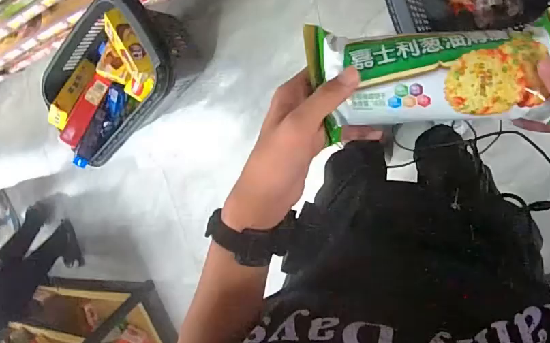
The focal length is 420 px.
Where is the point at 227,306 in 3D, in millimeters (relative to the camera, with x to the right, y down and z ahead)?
(-46, 123, 370)

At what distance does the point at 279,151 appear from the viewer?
31.7cm

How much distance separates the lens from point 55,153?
197.9cm

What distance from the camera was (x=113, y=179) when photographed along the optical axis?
68.67 inches

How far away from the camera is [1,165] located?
2.134 m

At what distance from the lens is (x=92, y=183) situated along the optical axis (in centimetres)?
185.1

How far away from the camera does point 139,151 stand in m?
1.589

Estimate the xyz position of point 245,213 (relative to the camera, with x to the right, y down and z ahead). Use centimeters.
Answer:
(-2.4, 3.4, 33.8)

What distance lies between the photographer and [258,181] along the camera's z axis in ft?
1.068

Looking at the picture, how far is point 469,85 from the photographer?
0.282m

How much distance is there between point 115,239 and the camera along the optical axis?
6.261 feet
